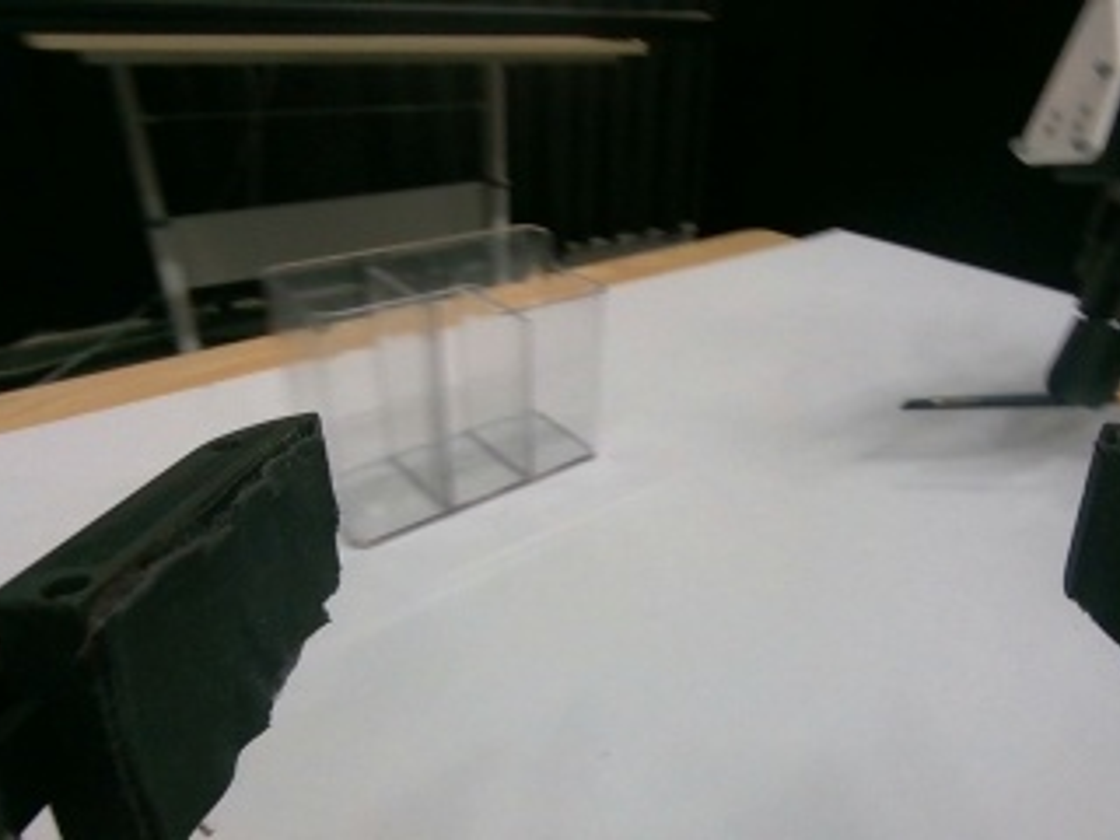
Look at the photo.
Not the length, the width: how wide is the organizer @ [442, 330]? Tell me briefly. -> The organizer @ [442, 330]: about 127 millimeters.
